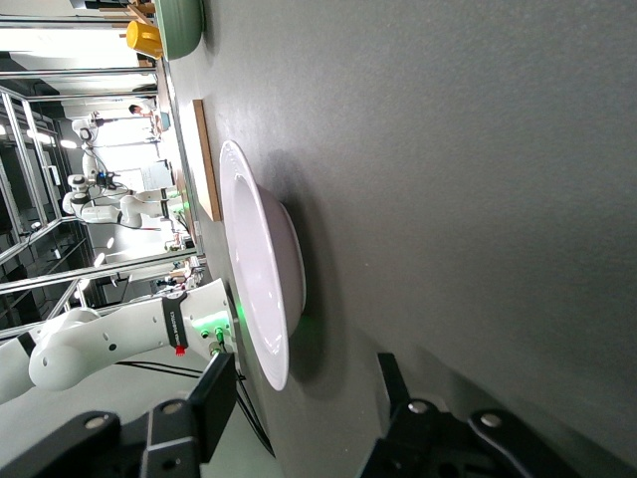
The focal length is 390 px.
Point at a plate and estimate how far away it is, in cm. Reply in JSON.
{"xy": [269, 311], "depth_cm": 36.6}
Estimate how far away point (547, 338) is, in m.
0.105
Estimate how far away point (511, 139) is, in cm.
10.5
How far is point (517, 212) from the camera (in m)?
0.107
